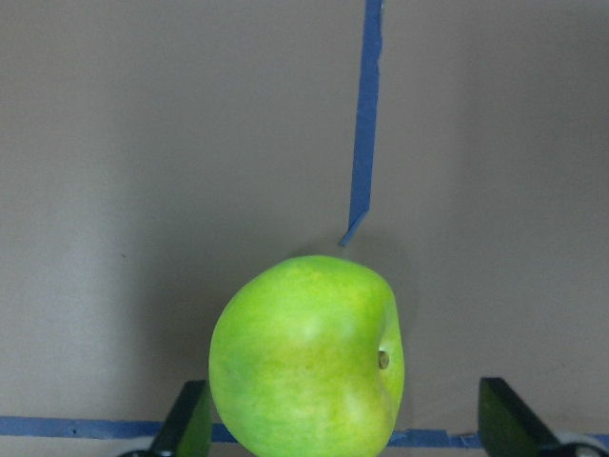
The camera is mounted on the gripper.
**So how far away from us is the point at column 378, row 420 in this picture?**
Approx. 6.2 inches

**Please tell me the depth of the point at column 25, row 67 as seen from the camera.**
Approx. 8.2 inches

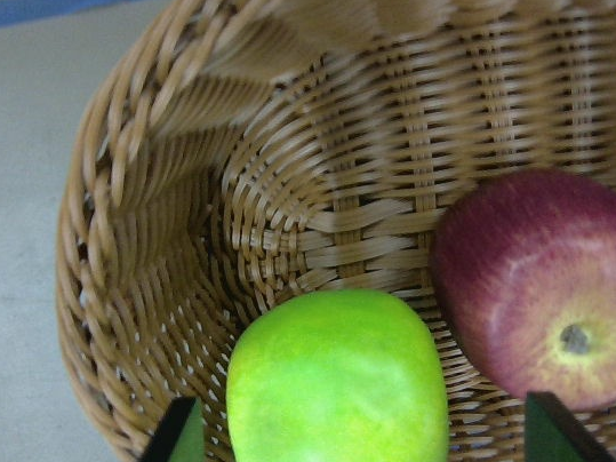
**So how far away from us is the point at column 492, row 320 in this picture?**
Approx. 6.4 inches

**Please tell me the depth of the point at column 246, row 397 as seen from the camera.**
Approx. 6.6 inches

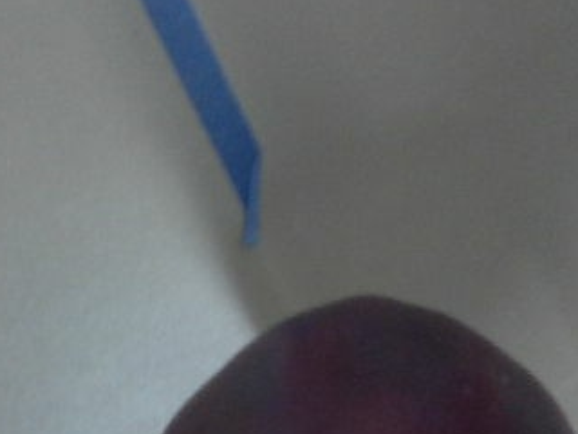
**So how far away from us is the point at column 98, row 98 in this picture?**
Approx. 7.9 inches

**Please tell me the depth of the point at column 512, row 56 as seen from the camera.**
Approx. 7.7 inches

